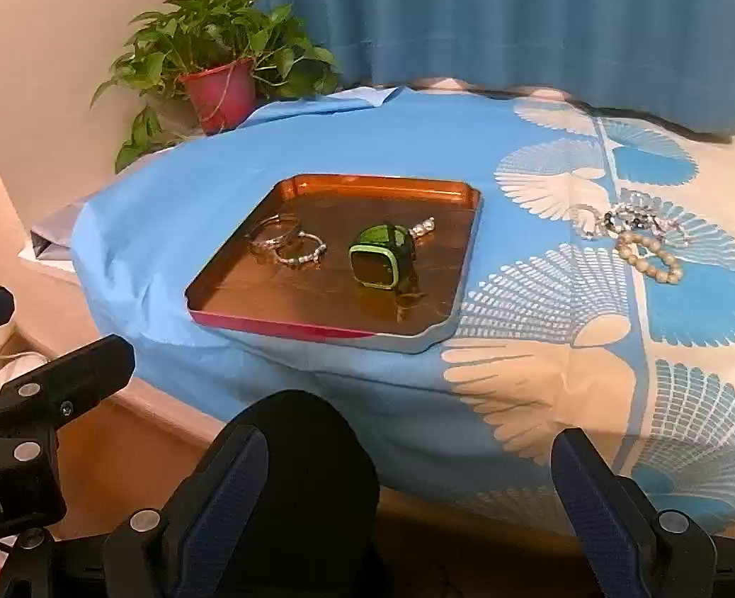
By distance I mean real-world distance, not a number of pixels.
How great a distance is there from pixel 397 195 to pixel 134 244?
0.327 metres

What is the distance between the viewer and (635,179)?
0.481 meters

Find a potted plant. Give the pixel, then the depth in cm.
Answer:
(219, 93), 69.5 cm

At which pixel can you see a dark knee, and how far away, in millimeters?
(300, 472), 289 millimeters

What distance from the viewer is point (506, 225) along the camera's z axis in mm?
426

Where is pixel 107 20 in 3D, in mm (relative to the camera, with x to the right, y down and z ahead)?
(-497, -516, 583)

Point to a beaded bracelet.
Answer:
(648, 257)

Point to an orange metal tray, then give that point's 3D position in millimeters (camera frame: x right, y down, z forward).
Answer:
(236,316), at (-117, 15, 379)

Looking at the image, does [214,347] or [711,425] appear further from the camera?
[214,347]

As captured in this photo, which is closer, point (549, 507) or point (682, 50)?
point (549, 507)

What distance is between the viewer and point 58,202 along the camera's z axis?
627 millimetres

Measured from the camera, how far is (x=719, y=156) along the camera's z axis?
1.752ft

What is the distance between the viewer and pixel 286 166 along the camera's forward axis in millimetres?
605

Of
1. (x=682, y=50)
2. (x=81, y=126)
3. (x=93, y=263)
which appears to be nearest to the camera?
(x=93, y=263)

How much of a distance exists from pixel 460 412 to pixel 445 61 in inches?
28.89

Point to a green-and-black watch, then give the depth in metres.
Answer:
(382, 257), 0.353 metres

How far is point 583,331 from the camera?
0.304 meters

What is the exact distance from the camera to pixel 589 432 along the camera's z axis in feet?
0.891

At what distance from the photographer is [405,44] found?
0.752 m

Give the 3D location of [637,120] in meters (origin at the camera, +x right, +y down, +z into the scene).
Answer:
(0.492, -0.339, 0.648)

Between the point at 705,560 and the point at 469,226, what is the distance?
1.207 ft

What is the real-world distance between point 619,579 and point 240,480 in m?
0.085
